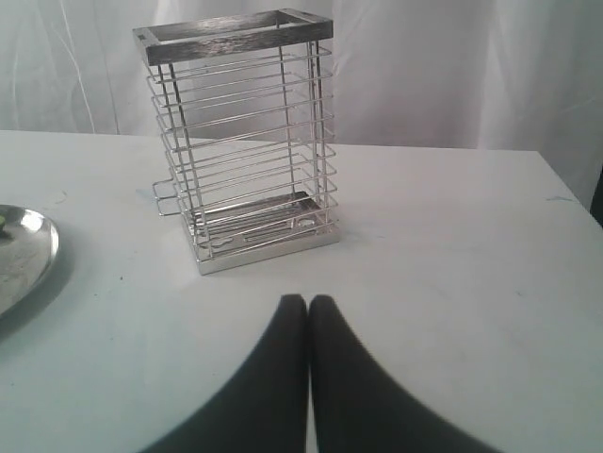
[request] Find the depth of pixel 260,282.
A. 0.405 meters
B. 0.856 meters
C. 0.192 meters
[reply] A
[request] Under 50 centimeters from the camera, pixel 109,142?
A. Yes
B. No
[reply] B
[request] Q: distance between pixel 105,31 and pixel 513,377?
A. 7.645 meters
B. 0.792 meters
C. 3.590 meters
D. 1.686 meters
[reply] B
